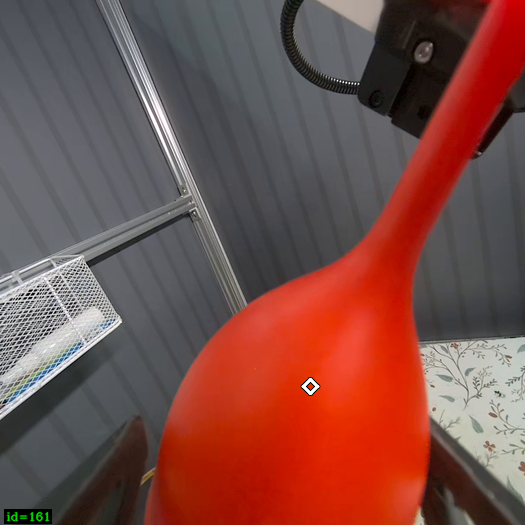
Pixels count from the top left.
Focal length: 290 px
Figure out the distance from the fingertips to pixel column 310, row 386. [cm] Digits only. 4.6
